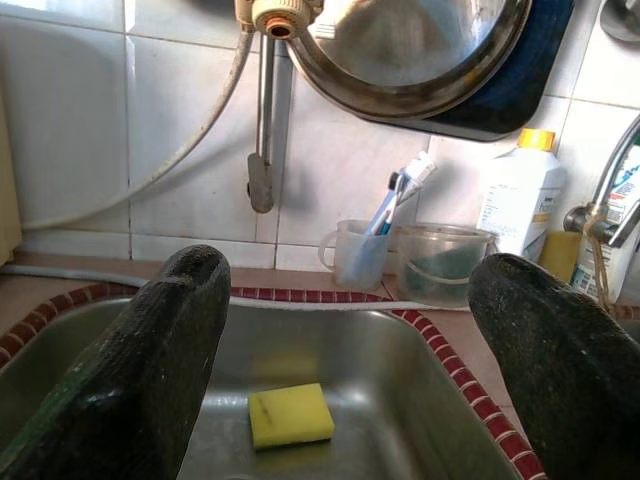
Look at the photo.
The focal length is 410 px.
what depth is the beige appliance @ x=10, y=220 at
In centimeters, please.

44.6 cm

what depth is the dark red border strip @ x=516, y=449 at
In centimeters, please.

29.6 cm

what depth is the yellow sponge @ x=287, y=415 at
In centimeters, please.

47.5 cm

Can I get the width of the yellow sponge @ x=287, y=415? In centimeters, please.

6.5 cm

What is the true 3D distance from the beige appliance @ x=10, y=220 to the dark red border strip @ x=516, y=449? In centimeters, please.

53.8 cm

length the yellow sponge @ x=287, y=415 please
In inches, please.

3.6 in

